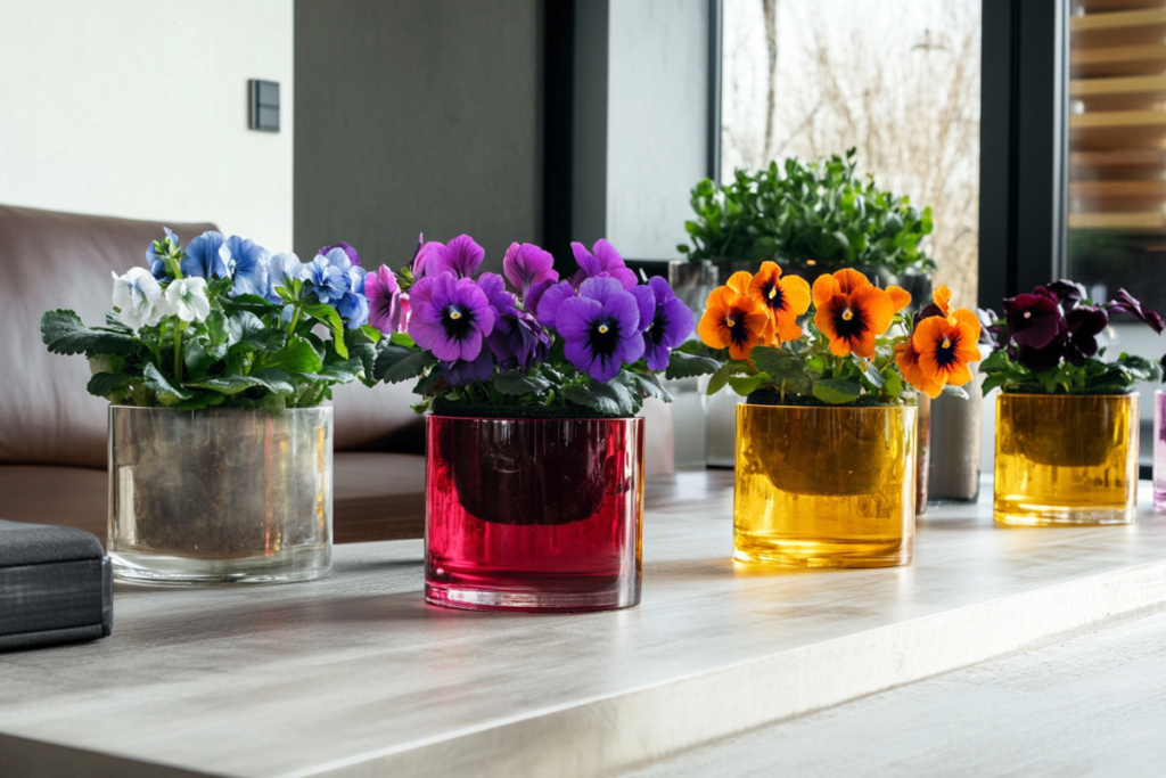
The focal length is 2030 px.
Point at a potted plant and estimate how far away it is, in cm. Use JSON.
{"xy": [532, 422], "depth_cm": 110.5}
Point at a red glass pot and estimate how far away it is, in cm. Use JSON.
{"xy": [533, 513], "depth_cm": 110.3}
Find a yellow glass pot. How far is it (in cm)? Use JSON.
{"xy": [824, 486], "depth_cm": 130.5}
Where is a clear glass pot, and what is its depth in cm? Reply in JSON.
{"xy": [221, 494], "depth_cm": 117.7}
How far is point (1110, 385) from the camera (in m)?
1.63
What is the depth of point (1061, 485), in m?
1.63
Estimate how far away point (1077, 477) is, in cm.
163.0
